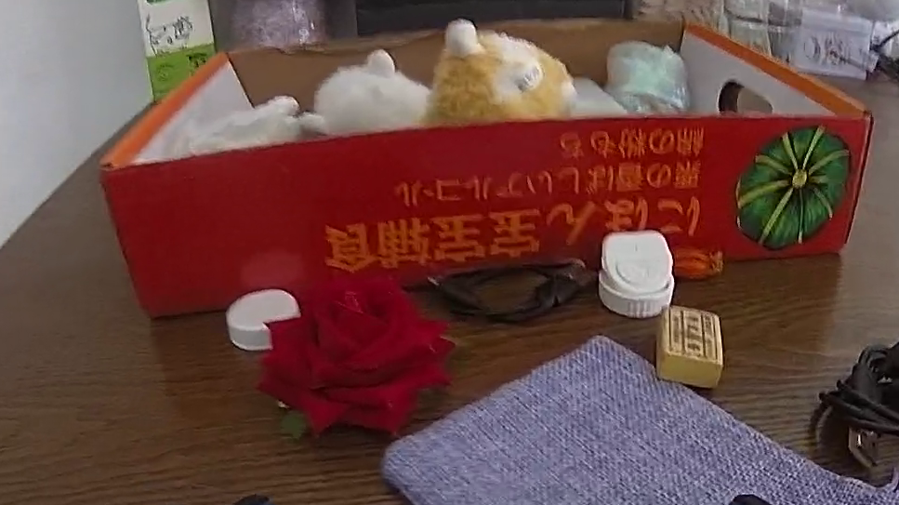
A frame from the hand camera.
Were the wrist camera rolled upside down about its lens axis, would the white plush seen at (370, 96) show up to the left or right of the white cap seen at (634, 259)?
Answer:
Right
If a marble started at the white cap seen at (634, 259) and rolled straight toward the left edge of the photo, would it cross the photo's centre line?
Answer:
Yes
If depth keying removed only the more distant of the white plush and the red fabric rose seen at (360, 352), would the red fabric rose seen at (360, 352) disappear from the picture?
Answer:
No
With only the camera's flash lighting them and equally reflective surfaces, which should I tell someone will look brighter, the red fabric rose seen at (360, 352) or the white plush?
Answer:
The red fabric rose
